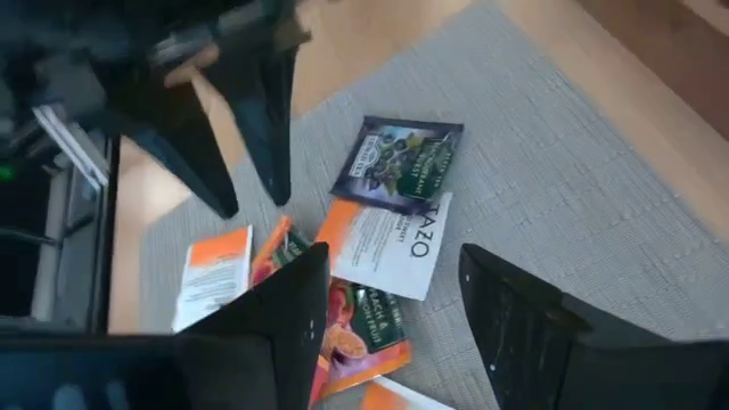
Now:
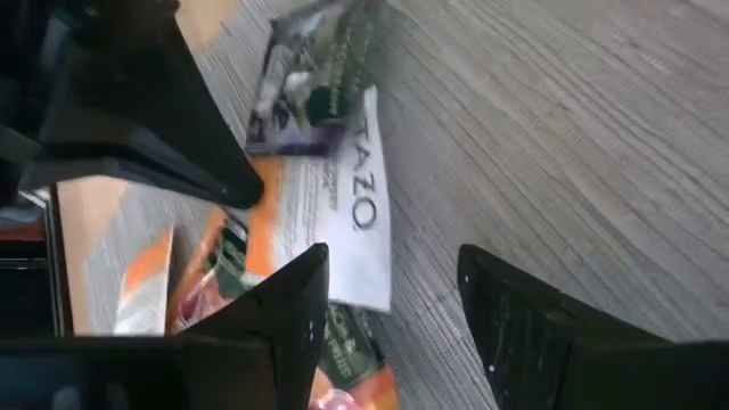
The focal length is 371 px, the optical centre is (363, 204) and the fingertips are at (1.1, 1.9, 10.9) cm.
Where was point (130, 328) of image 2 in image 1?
[199, 294]
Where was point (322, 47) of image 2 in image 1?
[411, 151]
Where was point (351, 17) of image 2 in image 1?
[435, 143]
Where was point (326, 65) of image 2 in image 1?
[416, 165]
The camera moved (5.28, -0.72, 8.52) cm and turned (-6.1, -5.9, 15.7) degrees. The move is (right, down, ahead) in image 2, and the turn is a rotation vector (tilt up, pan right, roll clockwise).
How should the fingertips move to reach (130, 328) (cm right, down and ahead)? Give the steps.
Same point in image 1: (199, 294)
Lens distortion: small
With the camera's turn undone = (199, 294) rotated by (6.1, 5.9, -15.7) degrees = (269, 284)
Disparity in x = 269 − 130 = 139 px
Pixels from centre = 269 − 363 = -94 px
Depth = (focal length × move right − pixels from centre × move ahead) / disparity = (371 × 5.28 − (-94) × 8.52) / 139 = (1958.88 − (-800.88)) / 139 = 2759.76 / 139 = 19.9 cm
Right of the camera ≈ -12.7 cm
Down from the camera ≈ 6.8 cm
Offset = (right, down, depth) − fingertips = (-12.7, 6.8, 19.9) − (1.1, 1.9, 10.9) = (-13.8, 4.9, 9.0) cm
Is that point where the fingertips would close? no
